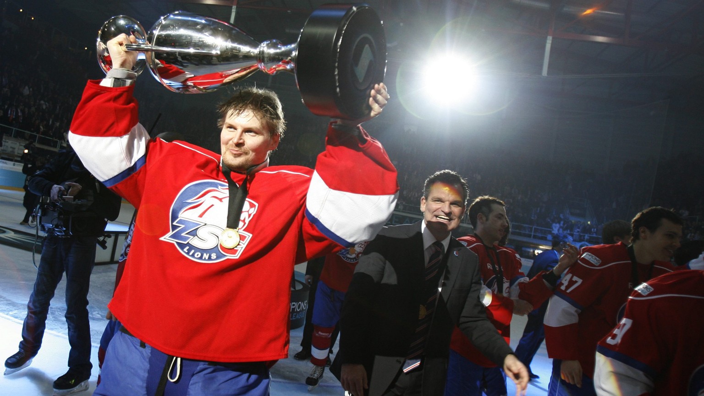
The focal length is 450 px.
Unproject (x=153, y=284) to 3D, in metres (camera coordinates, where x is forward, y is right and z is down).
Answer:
(1.34, -0.60, 0.26)

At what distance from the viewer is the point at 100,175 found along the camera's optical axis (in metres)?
1.39

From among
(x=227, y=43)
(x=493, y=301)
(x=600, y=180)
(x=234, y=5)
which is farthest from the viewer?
(x=600, y=180)

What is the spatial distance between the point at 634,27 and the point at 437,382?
1300 centimetres

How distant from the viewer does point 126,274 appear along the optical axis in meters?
1.43

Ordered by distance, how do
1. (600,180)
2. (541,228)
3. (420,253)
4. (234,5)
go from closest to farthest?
(420,253), (234,5), (541,228), (600,180)

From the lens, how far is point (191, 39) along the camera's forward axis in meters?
1.26

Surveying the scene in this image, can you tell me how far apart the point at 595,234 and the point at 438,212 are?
13.9m

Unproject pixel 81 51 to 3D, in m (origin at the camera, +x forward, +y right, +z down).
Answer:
(18.06, -10.94, -5.96)

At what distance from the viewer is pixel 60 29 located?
56.4 ft

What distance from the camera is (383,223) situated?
52.4 inches

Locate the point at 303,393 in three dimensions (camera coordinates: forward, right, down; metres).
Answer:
(3.54, -0.38, 1.55)

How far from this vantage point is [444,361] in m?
2.10

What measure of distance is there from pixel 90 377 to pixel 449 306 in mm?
2608

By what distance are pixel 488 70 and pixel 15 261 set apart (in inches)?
407

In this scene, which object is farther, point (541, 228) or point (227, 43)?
point (541, 228)

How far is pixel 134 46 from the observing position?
134 cm

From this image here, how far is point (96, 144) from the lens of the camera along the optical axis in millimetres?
1335

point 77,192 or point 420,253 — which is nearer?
point 420,253

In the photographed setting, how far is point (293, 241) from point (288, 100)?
1740 centimetres

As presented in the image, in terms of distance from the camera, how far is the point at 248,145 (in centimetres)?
147

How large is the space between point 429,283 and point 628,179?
16158 mm
